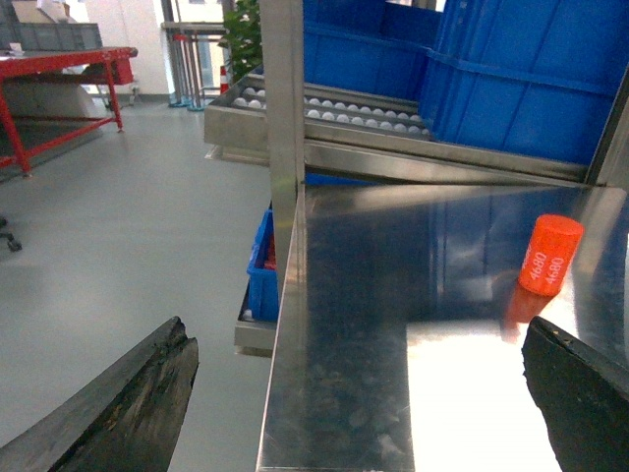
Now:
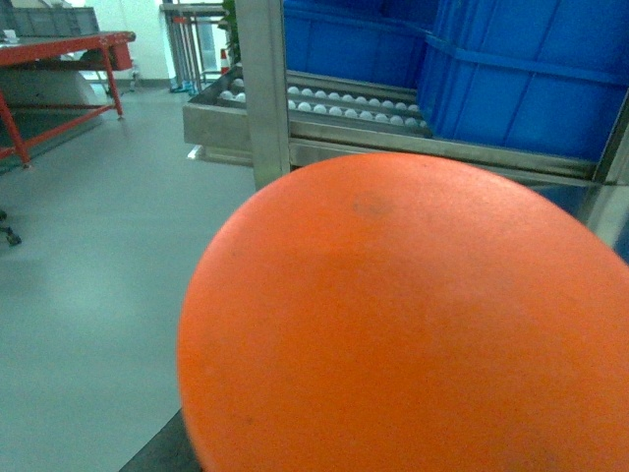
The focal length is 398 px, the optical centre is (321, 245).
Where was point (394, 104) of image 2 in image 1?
[397, 114]
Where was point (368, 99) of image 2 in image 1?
[372, 109]
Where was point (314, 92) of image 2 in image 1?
[321, 102]
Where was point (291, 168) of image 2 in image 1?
[305, 167]
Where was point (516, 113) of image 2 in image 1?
[513, 120]
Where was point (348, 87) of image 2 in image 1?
[353, 98]
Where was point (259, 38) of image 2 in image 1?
[281, 45]
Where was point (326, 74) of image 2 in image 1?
[332, 85]
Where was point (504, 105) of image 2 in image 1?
[503, 113]
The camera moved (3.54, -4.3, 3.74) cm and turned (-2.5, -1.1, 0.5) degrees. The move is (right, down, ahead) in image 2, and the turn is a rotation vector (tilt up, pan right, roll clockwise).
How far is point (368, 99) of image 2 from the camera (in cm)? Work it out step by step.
In image 1: (372, 109)
Lens distortion: small
With the camera's turn undone = (372, 109) rotated by (2.5, 1.1, -0.5) degrees = (379, 88)
Shift in x = 379 − 368 = 11 px
Pixels from centre = 379 − 321 = 58 px
Depth = (focal length × move right − pixels from centre × move ahead) / shift = (398 × 3.54 − 58 × 3.74) / 11 = (1408.92 − 216.92) / 11 = 1192 / 11 = 108.4 cm
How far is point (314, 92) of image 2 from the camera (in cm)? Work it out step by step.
In image 1: (321, 102)
Lens distortion: small
With the camera's turn undone = (321, 102) rotated by (2.5, 1.1, -0.5) degrees = (327, 82)
Shift in x = 327 − 314 = 13 px
Pixels from centre = 327 − 321 = 6 px
Depth = (focal length × move right − pixels from centre × move ahead) / shift = (398 × 3.54 − 6 × 3.74) / 13 = (1408.92 − 22.44) / 13 = 1386.48 / 13 = 106.7 cm
